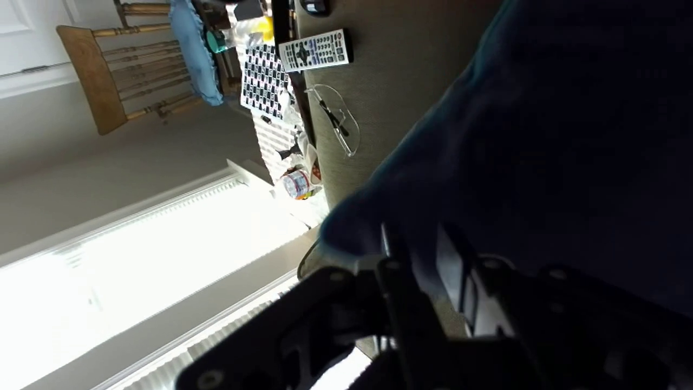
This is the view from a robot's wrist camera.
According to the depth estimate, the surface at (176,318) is 1046 millimetres from the camera.
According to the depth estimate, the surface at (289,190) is 1049 millimetres from the camera.
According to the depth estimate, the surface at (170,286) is 1280 millimetres from the camera.
